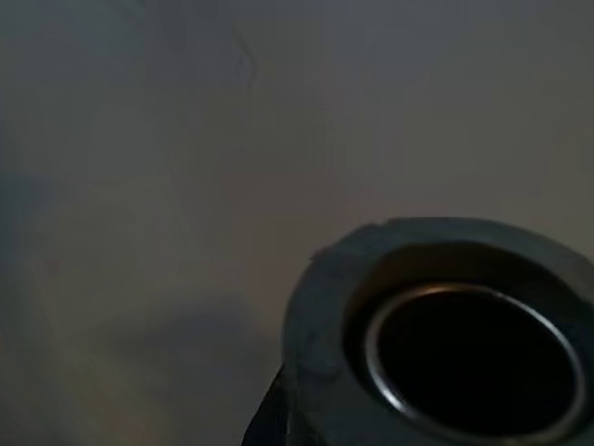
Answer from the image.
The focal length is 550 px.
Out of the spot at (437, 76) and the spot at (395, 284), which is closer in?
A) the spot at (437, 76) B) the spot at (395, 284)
B)

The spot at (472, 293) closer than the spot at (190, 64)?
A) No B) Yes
B)

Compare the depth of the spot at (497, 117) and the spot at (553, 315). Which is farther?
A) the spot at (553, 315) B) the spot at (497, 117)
B)

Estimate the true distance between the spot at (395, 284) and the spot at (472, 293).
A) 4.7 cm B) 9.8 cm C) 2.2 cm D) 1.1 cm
D)

